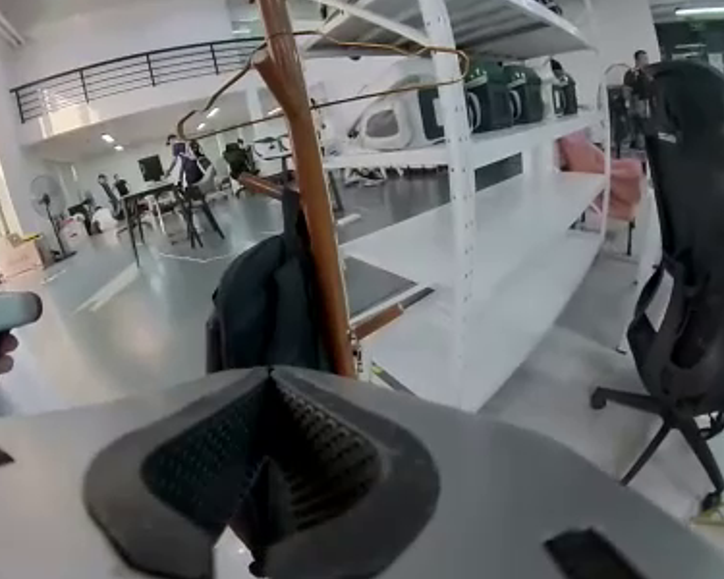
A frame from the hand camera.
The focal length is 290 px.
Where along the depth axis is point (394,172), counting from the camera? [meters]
roughly 4.300 m
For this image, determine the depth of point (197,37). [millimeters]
roughly 4092 mm
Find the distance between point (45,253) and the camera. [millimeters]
roughly 2840 mm
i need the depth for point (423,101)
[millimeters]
roughly 701 mm
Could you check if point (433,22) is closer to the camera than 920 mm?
yes
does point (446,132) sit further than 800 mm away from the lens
no
